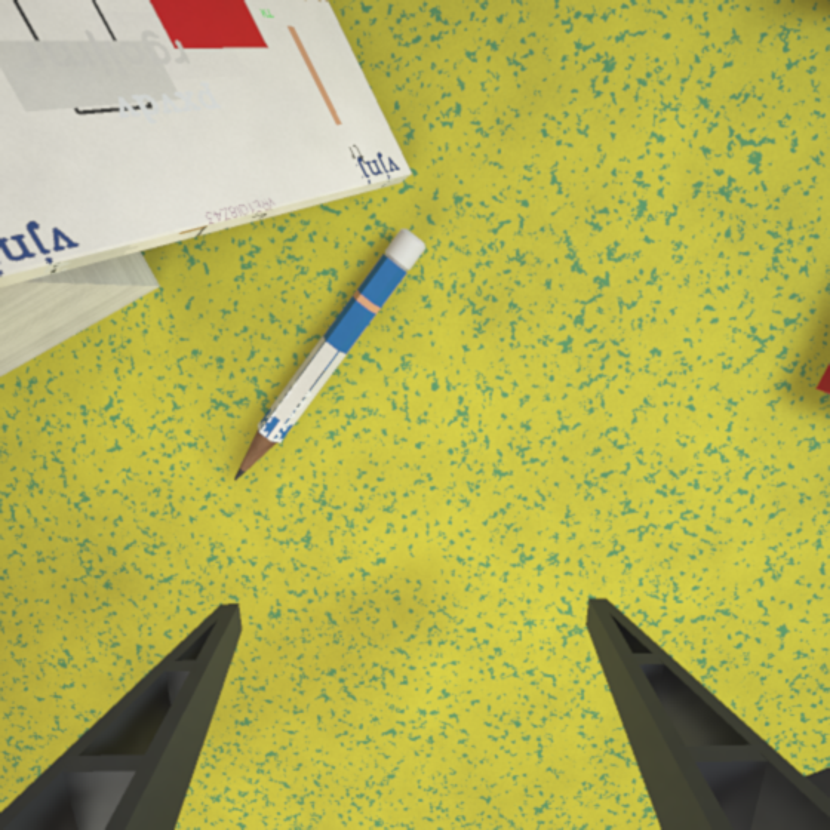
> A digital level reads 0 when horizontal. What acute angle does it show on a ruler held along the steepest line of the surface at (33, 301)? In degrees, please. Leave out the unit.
90
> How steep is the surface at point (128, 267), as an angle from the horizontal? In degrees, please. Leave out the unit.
90
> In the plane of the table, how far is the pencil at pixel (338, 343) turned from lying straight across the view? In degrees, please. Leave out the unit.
52
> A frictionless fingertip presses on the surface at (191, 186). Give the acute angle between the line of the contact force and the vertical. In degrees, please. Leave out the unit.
51
